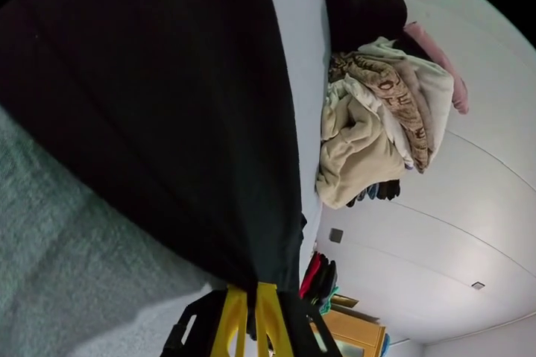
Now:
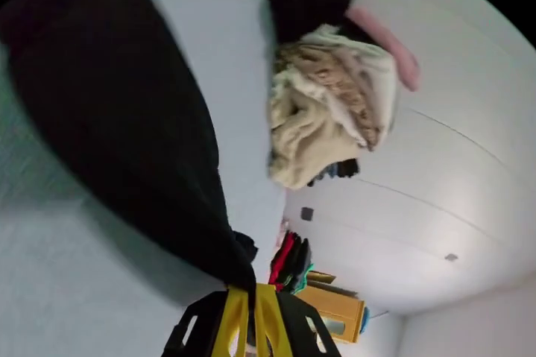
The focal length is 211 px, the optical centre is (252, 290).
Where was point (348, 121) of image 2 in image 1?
[400, 139]
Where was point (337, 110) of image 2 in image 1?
[391, 127]
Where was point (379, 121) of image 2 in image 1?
[432, 142]
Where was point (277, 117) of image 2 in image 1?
[331, 128]
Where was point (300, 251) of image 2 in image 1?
[326, 274]
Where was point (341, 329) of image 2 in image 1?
[359, 355]
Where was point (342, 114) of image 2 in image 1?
[395, 131]
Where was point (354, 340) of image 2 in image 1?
out of view
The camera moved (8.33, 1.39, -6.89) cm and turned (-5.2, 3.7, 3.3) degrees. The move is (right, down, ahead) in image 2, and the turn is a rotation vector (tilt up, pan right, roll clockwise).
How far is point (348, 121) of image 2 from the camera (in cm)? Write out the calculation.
Same point in image 1: (400, 139)
Lens distortion: too large to triangulate
Depth ≈ 47.1 cm
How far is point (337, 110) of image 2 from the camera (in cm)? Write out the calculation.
Same point in image 1: (391, 127)
Lens distortion: too large to triangulate
Depth ≈ 44.3 cm
